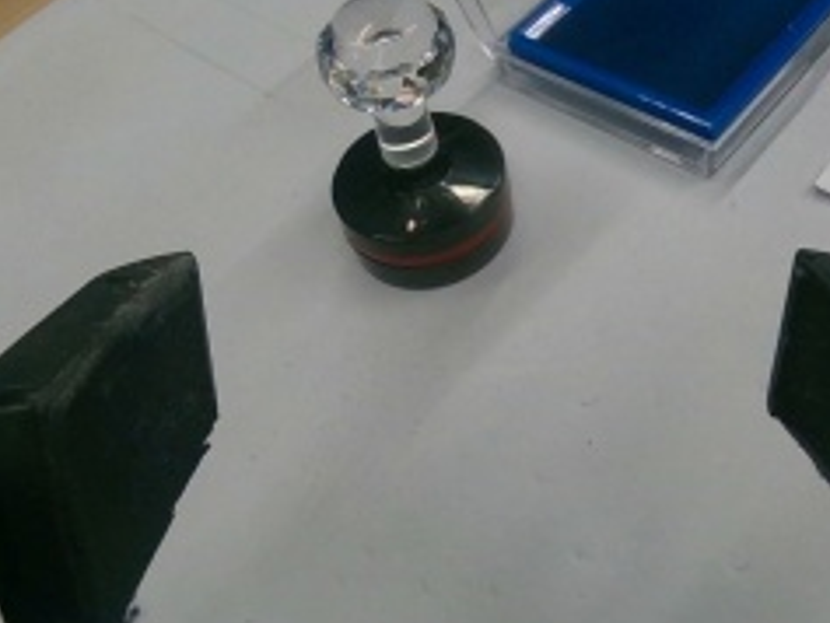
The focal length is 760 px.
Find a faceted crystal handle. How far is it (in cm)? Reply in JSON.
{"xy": [386, 43], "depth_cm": 18.1}
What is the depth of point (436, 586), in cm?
18.4
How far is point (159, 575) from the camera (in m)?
0.199
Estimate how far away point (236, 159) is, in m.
0.276
